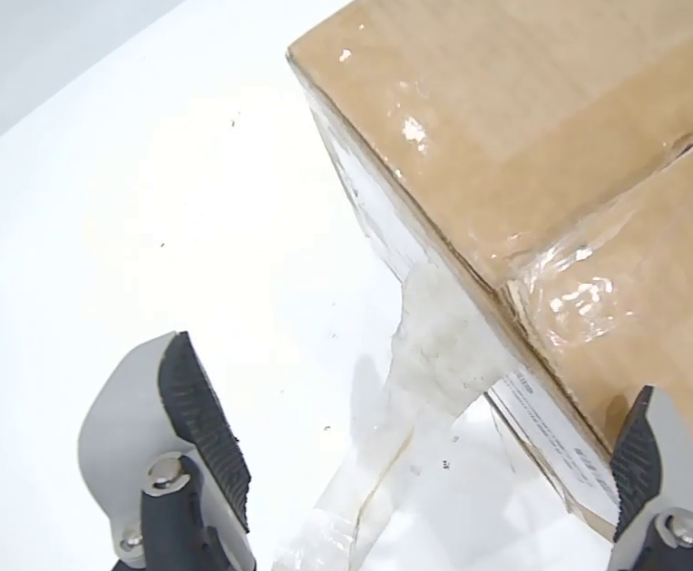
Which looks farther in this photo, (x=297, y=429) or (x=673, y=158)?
(x=297, y=429)

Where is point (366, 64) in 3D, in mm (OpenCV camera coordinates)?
(7, -77, 165)

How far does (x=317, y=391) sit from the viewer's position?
0.978 ft

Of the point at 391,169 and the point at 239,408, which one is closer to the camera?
the point at 391,169

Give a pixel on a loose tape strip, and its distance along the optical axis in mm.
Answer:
(370, 486), 271 mm

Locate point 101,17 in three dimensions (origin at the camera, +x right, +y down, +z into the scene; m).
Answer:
(-0.692, -0.754, 1.382)

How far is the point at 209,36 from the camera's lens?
405mm

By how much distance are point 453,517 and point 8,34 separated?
6.015 ft

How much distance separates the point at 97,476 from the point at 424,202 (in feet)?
0.380

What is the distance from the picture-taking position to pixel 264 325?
32.1 cm

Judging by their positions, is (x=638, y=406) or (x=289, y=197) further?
(x=289, y=197)

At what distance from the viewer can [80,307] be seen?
35.8 centimetres

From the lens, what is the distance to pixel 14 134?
1.380 feet

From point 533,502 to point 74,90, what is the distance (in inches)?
19.54

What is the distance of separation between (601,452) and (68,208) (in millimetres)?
421

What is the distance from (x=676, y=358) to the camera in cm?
11.4

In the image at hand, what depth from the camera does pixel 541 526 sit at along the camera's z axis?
241 mm

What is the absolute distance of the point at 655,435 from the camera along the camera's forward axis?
0.282 feet
